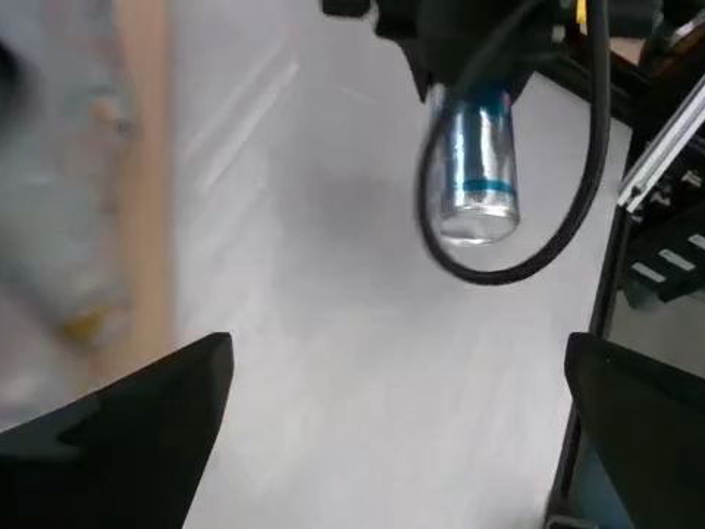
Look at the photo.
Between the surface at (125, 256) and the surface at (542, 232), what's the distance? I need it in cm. approx 32.8 centimetres
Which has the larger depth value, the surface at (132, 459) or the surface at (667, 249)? The surface at (667, 249) is further away.
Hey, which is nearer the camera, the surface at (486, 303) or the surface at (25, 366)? It looks like the surface at (25, 366) is nearer.
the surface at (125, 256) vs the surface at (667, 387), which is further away The surface at (125, 256) is farther.
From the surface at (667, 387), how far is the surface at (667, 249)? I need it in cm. Straight line: 61.9 centimetres.
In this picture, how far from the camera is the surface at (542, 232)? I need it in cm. It's 41.2 centimetres away.
